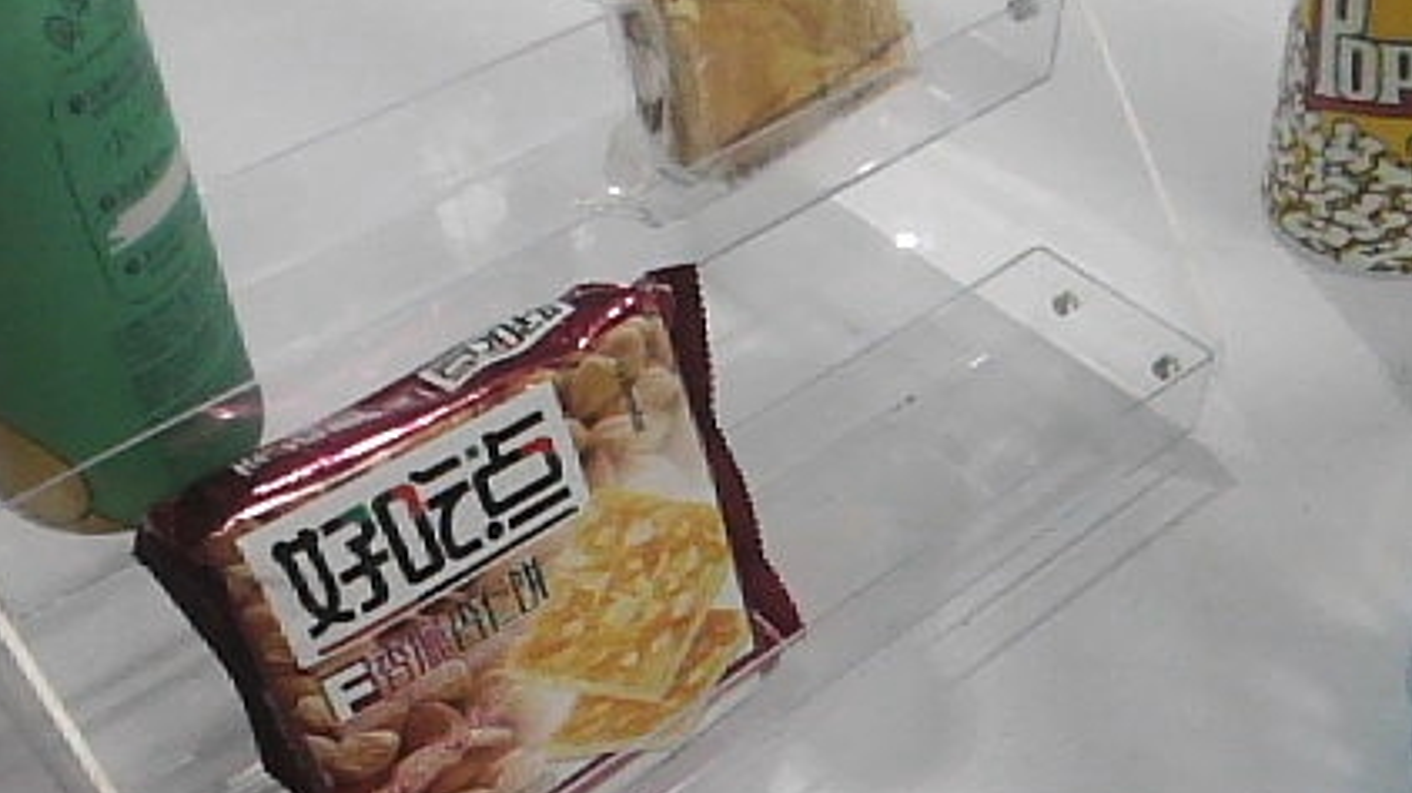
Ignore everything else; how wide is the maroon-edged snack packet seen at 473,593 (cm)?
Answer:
Somewhere near 13.5 centimeters.
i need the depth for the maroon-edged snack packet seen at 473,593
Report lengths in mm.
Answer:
Looks like 380 millimeters.
